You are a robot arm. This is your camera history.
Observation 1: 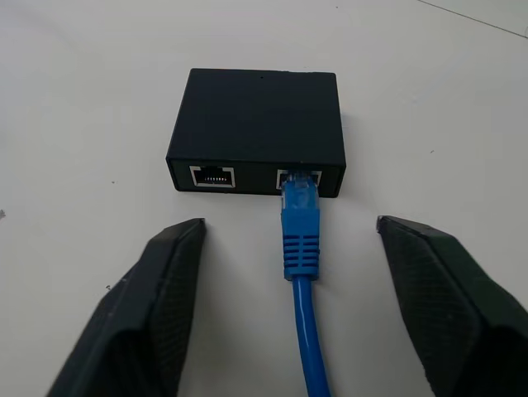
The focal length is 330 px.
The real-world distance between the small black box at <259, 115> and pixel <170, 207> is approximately 4.3 cm.
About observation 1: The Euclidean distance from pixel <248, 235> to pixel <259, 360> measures 3.6 cm.
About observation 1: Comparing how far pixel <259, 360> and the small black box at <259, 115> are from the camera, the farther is the small black box at <259, 115>.
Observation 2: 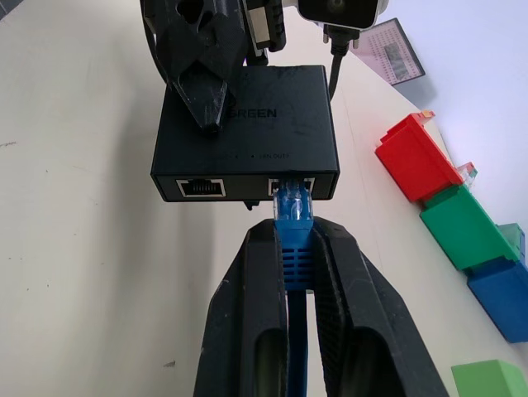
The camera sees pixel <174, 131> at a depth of 10.8 cm.
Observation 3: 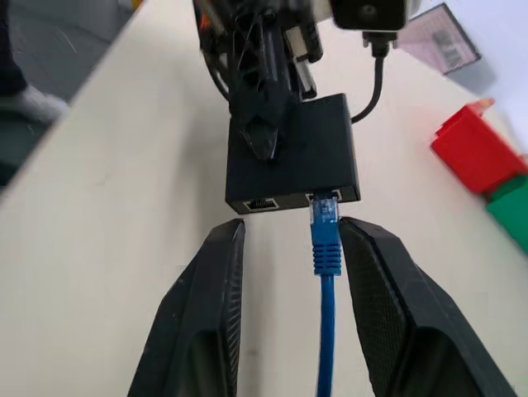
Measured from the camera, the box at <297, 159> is 13.7 cm away.
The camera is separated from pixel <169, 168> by 23.7 cm.
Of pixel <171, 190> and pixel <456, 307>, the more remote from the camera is pixel <171, 190>.
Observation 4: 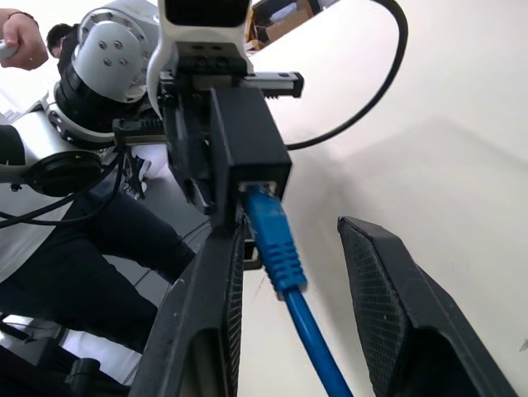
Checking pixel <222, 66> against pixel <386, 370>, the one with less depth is pixel <386, 370>.
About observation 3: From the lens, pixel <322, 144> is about 13.7 cm away.
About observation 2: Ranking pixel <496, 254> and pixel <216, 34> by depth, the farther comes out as pixel <496, 254>.
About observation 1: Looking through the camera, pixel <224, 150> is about 10.0 cm away.
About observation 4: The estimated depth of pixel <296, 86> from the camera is 18.1 cm.
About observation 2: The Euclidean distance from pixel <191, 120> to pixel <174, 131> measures 0.7 cm.
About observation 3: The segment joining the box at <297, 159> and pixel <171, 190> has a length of 12.1 cm.
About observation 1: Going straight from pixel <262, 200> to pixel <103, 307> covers 6.2 cm.
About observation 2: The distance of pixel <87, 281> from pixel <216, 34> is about 13.0 cm.
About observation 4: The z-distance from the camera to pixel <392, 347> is 6.4 cm.
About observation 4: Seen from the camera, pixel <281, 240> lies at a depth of 9.3 cm.
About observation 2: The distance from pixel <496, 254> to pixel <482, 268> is 4.0 cm.
